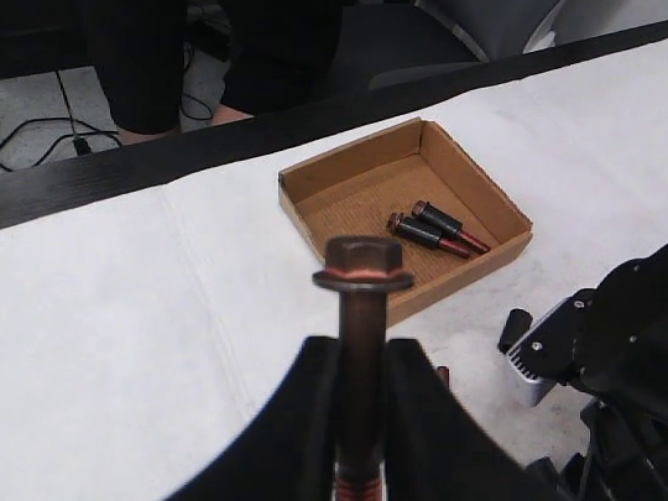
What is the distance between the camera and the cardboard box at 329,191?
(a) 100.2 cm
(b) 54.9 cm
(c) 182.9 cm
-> b
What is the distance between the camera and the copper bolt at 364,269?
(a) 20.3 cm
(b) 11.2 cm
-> b
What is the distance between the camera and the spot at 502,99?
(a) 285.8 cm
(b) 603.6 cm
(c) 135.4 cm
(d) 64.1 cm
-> d
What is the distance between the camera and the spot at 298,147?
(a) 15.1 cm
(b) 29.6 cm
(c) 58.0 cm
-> c
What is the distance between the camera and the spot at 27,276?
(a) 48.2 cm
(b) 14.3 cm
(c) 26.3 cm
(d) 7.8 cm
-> a
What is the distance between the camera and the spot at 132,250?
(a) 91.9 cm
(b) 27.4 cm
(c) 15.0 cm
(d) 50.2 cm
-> d
